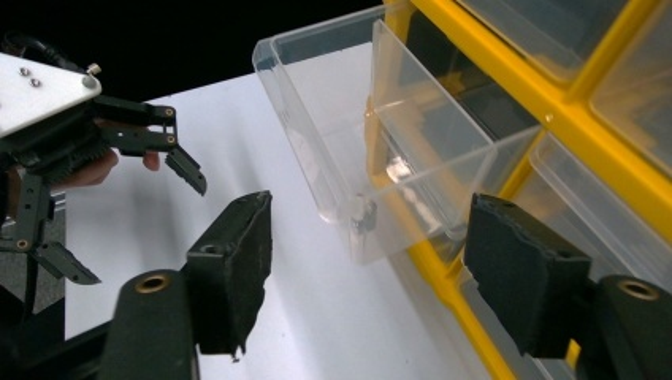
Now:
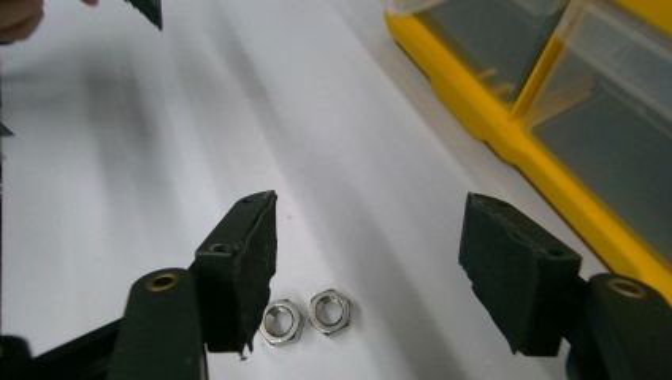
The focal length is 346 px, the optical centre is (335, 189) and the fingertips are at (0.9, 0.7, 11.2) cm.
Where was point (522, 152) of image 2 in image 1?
[452, 303]
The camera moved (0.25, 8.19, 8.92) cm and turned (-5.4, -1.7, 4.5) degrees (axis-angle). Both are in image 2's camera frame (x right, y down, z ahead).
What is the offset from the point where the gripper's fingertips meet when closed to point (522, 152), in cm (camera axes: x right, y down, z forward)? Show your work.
Same point in image 1: (452, 303)
Lens distortion: small
Without the rotation = (452, 303) rotated by (5.4, 1.7, -4.5) degrees = (468, 259)
Parallax in y = 259 - 152 = 107 px
Pixels from centre = 259 - 189 = 70 px
Depth = (focal length × move down - pixels from centre × move ahead) / parallax = (346 × 8.19 - 70 × 8.92) / 107 = (2833.74 - 624.4) / 107 = 2209.34 / 107 = 20.6 cm
Right of the camera = (x - centre x) × depth / focal length = (522 - 335) × 20.6 / 346 = 11.1 cm
Down from the camera = (y - centre y) × depth / focal length = (152 - 189) × 20.6 / 346 = -2.2 cm
From the fingertips = (right, down, depth) - fingertips = (11.1, -2.2, 20.6) - (0.9, 0.7, 11.2) = (10.2, -2.9, 9.4) cm
Would the fingertips close on that exact spot? no
